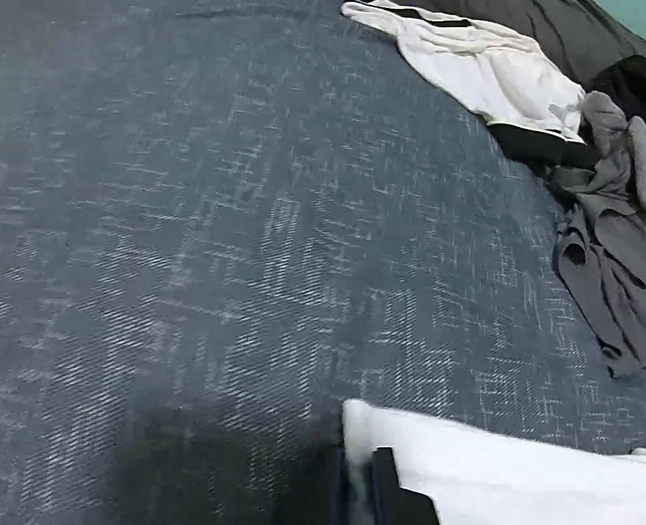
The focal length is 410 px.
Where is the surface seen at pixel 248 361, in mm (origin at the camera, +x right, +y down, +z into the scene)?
(-21, 28, 114)

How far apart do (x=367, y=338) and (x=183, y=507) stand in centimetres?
7.7

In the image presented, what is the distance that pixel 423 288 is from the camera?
0.506 feet

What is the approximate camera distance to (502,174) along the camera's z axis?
24.4cm

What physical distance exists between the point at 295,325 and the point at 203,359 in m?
0.031

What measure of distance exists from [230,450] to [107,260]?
7.2 centimetres

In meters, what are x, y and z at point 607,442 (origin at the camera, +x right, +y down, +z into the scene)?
(0.129, 0.075, 0.140)

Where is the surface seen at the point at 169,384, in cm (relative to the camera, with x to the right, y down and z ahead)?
(-4.2, 3.1, 10.3)

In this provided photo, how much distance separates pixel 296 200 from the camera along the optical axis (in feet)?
0.530

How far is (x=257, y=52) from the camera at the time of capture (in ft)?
0.792

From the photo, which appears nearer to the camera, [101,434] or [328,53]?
[101,434]

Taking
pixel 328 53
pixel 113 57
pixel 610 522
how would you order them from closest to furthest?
pixel 610 522
pixel 113 57
pixel 328 53

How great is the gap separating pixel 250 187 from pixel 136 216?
46 mm

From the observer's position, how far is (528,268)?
190mm

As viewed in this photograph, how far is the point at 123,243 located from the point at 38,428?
0.065 meters

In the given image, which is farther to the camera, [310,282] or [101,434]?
[310,282]

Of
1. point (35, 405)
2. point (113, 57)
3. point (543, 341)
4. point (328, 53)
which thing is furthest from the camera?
point (328, 53)

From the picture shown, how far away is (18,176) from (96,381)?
10.0 centimetres

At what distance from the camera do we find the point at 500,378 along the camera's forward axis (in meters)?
0.140

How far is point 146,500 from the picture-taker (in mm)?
82

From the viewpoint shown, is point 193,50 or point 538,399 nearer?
point 538,399

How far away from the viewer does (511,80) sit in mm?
317

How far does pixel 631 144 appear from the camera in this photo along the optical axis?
0.259m
